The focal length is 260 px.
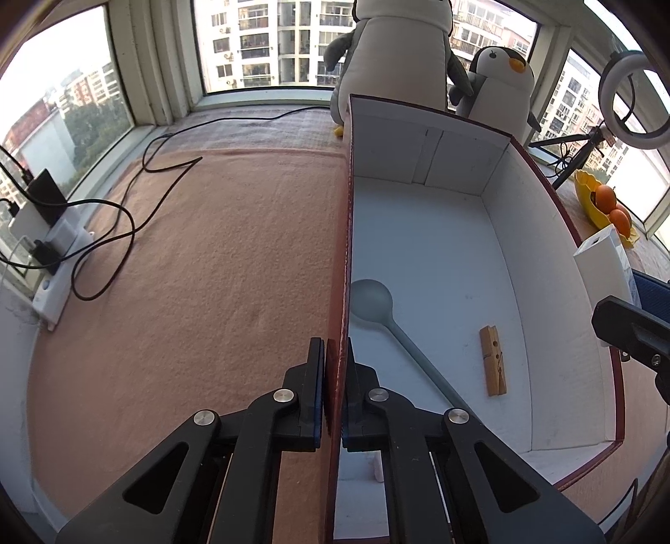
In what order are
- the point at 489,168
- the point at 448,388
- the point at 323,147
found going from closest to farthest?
the point at 448,388 → the point at 489,168 → the point at 323,147

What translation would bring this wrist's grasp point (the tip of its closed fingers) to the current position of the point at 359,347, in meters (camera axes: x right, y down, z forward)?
(0.022, 0.016, 0.052)

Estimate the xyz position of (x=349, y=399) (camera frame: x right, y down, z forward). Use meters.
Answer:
(0.007, 0.040, 0.078)

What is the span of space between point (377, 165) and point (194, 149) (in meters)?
0.272

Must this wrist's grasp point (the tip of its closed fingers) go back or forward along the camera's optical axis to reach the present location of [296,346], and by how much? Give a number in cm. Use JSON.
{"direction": "forward", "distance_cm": 5.2}

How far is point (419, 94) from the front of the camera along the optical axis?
0.889 ft

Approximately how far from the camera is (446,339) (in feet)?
0.621

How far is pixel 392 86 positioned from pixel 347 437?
0.371 meters

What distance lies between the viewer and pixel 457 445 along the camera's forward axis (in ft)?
0.174

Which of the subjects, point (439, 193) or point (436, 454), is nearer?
point (436, 454)

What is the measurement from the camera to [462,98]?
299 millimetres

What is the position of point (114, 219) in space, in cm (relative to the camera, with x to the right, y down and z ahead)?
(-27.7, -7.5, 24.0)

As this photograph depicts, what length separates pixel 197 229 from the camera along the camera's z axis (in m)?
0.235

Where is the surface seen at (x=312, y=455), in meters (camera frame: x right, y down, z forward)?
(-0.012, 0.119, 0.144)

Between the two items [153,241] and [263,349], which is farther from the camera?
[153,241]

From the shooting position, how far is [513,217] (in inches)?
8.59

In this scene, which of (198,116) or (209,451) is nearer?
(209,451)

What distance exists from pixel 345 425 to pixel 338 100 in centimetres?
38.3

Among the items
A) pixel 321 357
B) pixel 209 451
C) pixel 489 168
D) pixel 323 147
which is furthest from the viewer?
pixel 323 147

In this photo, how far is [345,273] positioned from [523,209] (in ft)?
0.734

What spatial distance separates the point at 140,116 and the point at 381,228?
19.83 inches

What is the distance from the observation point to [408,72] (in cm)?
24.7

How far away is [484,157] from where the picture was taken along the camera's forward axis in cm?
23.5

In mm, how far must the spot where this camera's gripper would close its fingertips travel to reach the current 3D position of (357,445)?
68

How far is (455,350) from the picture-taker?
0.185m

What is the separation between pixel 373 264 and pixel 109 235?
0.310 meters

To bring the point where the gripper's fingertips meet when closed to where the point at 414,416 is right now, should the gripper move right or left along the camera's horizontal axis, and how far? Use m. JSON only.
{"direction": "right", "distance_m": 0.026}
